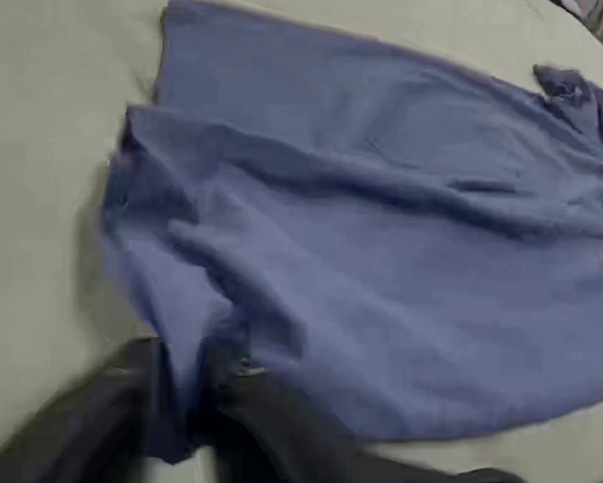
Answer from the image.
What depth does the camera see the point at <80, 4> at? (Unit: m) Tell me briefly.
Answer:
Maybe 0.254 meters.
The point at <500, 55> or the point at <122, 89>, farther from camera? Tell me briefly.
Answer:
Looks like the point at <500, 55>.
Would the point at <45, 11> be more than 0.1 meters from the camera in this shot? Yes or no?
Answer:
yes
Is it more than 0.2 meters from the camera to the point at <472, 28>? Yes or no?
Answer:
yes
